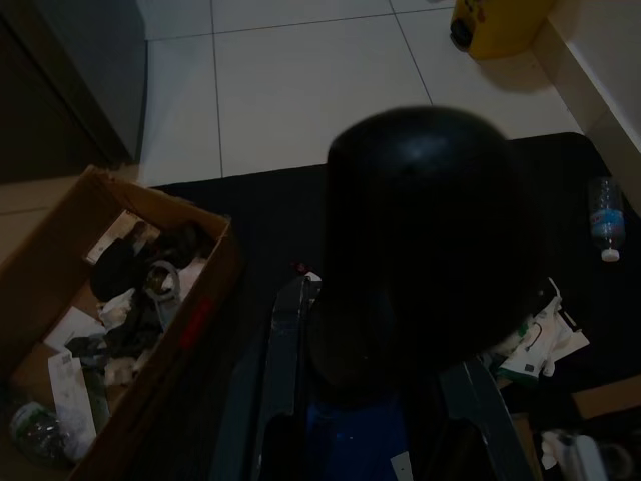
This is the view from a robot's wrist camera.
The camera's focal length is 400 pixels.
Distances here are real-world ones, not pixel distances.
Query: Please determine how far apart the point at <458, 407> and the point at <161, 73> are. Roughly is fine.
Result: Straight line: 980 mm.
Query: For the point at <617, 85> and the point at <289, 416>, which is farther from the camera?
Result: That's the point at <617, 85>.
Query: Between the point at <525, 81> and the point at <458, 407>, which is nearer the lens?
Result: It's the point at <458, 407>.
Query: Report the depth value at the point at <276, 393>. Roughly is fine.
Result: The depth is 66 mm.
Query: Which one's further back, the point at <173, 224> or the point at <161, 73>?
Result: I'd go with the point at <161, 73>.
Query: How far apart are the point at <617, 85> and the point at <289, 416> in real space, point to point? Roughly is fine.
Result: Somewhere around 928 mm.
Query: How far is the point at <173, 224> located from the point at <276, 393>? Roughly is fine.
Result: 580 mm
